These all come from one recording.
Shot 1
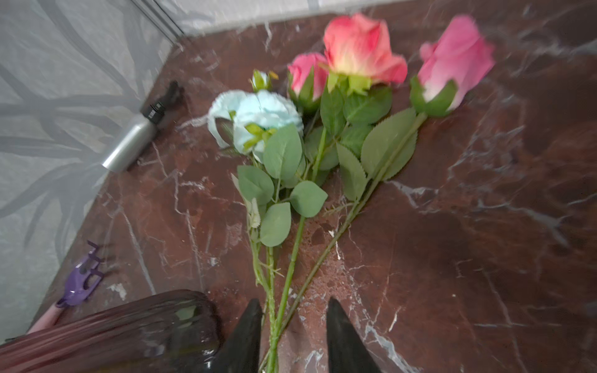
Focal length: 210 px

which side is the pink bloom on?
right

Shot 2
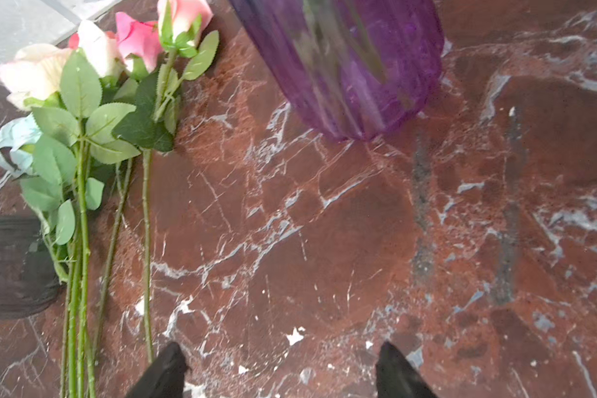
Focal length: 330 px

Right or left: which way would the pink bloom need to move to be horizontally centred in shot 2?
right

